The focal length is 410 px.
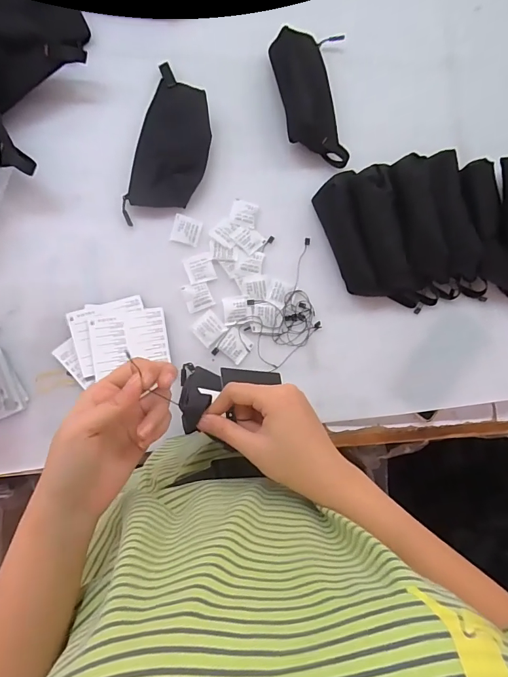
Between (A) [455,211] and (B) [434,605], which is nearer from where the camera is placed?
(B) [434,605]

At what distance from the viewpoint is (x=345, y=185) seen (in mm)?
580

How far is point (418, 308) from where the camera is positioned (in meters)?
0.609

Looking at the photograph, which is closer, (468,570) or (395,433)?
(468,570)

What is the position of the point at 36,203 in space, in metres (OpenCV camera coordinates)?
(-0.292, -0.181, 0.550)

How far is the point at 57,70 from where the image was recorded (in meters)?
0.568

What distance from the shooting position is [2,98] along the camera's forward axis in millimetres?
536

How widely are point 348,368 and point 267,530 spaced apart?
357 millimetres

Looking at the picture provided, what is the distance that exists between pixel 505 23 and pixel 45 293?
85.6cm

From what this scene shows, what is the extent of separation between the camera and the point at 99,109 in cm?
58.3

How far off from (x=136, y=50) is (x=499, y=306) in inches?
26.22

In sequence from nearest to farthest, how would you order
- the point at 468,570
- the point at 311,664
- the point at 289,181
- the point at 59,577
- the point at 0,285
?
the point at 311,664 → the point at 59,577 → the point at 468,570 → the point at 0,285 → the point at 289,181

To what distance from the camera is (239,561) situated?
24.1 centimetres

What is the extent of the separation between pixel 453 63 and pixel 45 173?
674 mm

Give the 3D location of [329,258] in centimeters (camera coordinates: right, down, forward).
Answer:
(11.2, -11.8, 60.5)

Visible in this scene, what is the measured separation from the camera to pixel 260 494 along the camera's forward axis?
1.086 ft

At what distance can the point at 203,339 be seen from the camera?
57.5 centimetres

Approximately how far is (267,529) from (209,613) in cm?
9.4

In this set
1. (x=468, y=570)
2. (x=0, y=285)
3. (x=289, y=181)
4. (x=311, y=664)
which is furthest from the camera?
(x=289, y=181)

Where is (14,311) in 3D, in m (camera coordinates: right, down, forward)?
(-0.323, -0.037, 0.551)

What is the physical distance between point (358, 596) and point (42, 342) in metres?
0.498

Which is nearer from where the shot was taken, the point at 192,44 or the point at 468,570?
the point at 468,570

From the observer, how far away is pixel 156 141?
57.2cm
